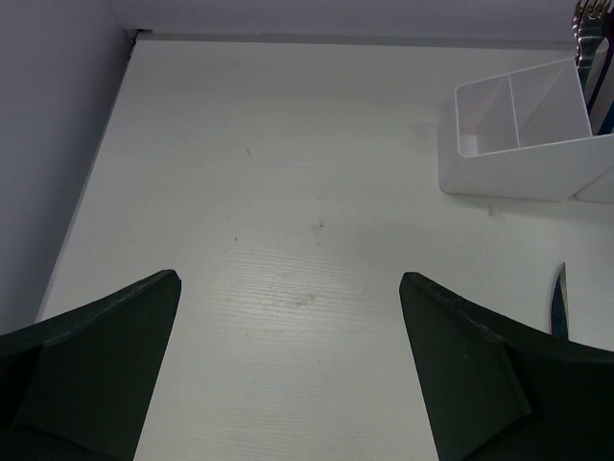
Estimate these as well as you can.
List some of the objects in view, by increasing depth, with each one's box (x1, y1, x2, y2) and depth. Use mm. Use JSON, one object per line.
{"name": "silver metal fork", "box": [578, 0, 611, 89], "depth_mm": 331}
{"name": "dark blue utensil", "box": [598, 102, 614, 135], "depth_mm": 341}
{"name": "knife", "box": [550, 263, 569, 340], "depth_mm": 371}

